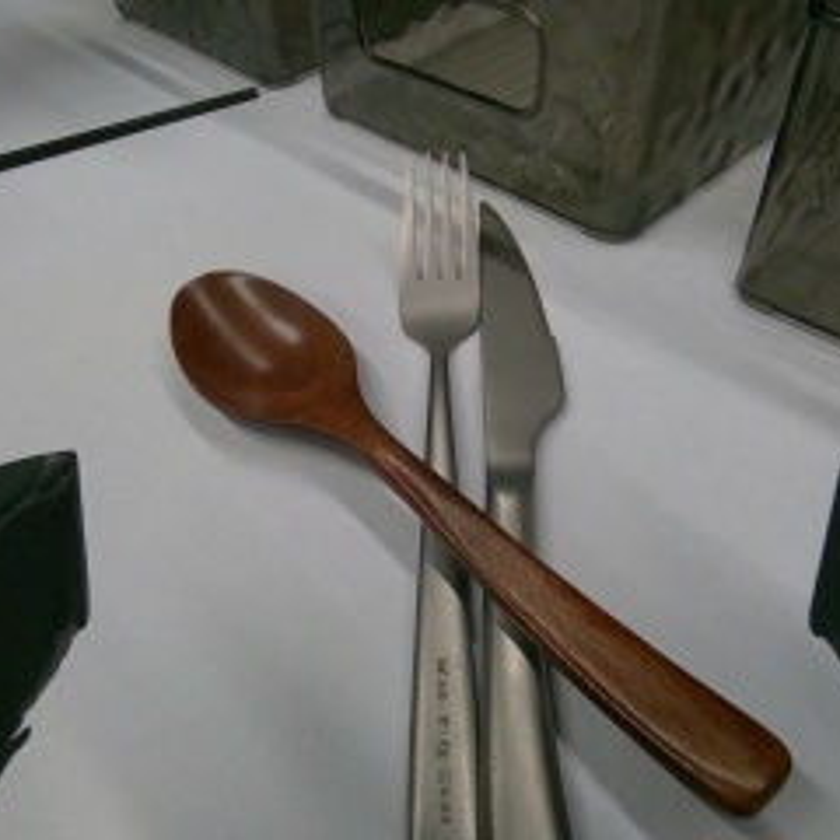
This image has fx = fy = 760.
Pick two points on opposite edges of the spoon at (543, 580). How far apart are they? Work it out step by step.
True span ≈ 17.3 cm
Opposite edges: (184, 292), (787, 776)
Span in pixels = √((787 − 184)² + (776 − 292)²) = 773 px
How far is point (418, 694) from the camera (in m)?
0.146
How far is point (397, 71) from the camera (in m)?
0.264
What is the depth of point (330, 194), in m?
0.271
